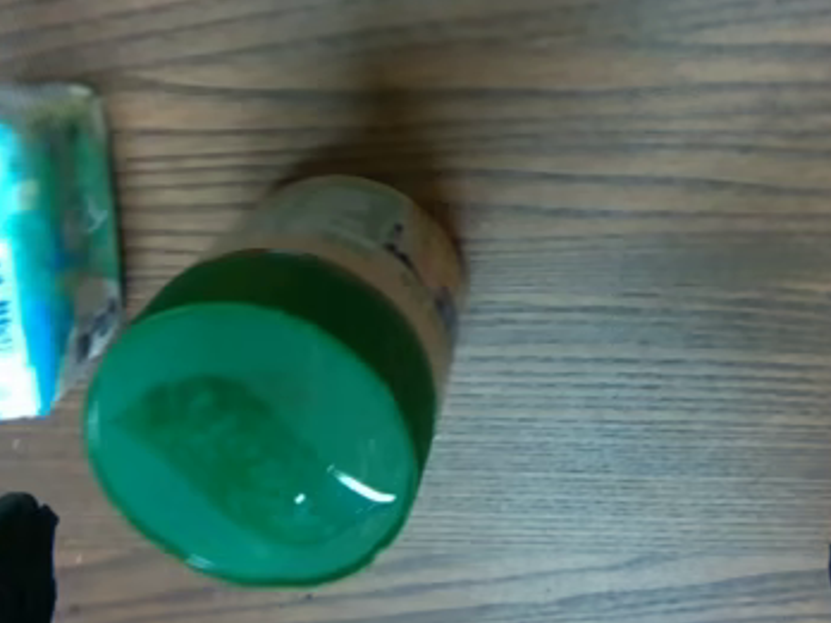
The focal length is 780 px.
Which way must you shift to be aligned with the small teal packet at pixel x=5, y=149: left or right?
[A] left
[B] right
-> A
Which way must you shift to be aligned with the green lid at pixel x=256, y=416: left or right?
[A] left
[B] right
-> A
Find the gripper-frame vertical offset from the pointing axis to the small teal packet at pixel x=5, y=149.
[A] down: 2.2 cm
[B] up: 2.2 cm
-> B
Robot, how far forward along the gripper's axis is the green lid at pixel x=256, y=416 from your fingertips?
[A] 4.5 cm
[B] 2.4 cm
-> A
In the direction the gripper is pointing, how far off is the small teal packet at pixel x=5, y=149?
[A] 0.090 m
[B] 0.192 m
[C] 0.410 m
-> A
